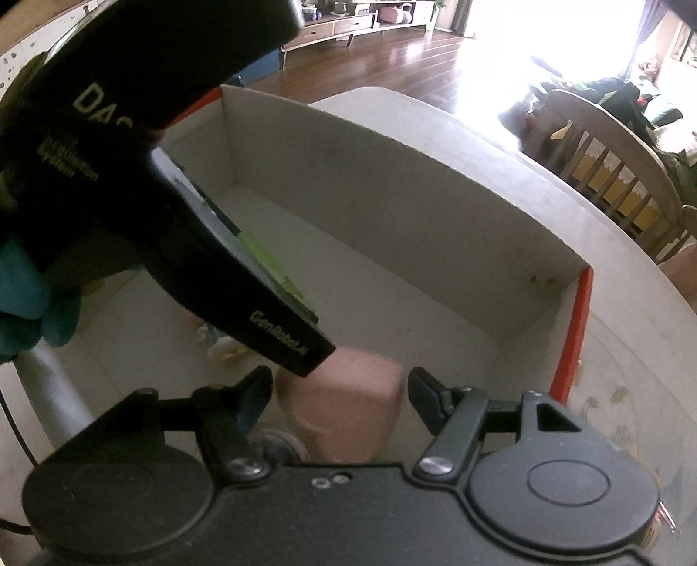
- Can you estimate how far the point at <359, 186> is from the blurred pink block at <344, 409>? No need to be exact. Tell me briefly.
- approx 14 cm
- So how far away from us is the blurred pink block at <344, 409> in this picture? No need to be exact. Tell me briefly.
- Close to 13 cm.
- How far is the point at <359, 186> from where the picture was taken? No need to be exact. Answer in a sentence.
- I'd say 21 cm.
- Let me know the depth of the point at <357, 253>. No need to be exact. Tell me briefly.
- About 26 cm from the camera.
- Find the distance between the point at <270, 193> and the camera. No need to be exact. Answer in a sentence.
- It's about 27 cm away.
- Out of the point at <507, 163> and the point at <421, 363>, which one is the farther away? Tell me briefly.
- the point at <507, 163>
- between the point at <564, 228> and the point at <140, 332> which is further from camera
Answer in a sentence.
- I'd go with the point at <564, 228>.
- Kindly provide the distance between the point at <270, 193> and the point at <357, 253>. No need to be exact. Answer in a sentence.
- I get 10 cm.
